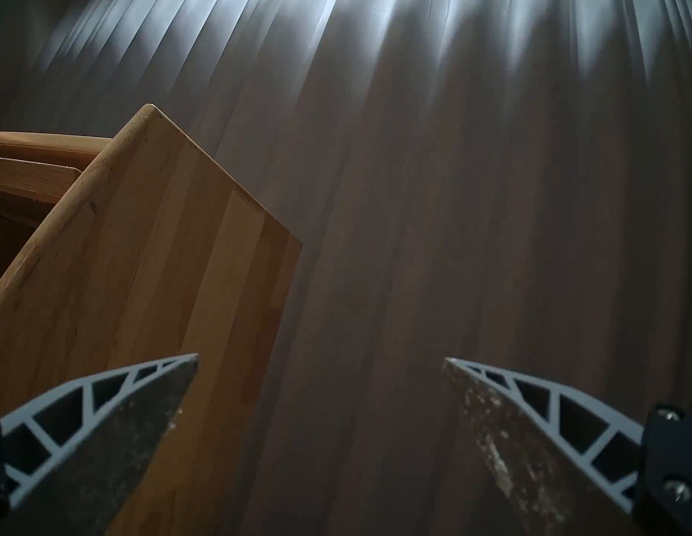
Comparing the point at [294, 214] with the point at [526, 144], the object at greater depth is the point at [294, 214].
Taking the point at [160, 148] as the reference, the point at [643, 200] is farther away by 63.8 centimeters.
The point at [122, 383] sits 8.0 centimeters from the camera.
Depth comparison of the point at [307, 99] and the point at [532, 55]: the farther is the point at [307, 99].
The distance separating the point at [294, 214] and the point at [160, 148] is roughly 91.8 centimeters.
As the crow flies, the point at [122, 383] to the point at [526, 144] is 110.8 centimeters.
